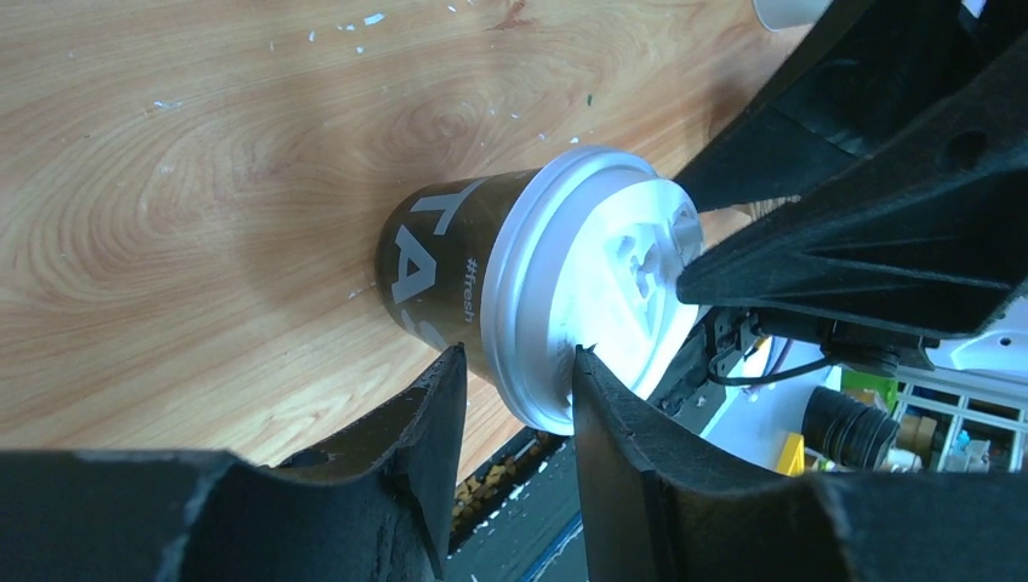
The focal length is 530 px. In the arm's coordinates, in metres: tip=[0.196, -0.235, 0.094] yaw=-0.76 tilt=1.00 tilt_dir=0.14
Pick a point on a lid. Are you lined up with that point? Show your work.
Lid: pixel (594, 279)
Spot straight below the gripper: (433, 331)
Gap right in the image ≈ 0.012 m
Gap up in the image ≈ 0.022 m
Image right, in the arm's axes = (cos(yaw), sin(yaw)) = (cos(-0.76), sin(-0.76)) = (0.725, -0.689)
Image up, in the arm's axes = (-sin(yaw), cos(yaw)) = (0.689, 0.725)
Move = gap right * image right + gap up * image up = 0.012 * (0.725, -0.689) + 0.022 * (0.689, 0.725) = (0.024, 0.008) m
Goal = tip + move = (0.196, -0.235) + (0.024, 0.008) = (0.220, -0.227) m
Distance to move = sqrt(0.024^2 + 0.008^2) = 0.025 m
Lined up (within 0.02 m)? 0.025 >= 0.02, so no
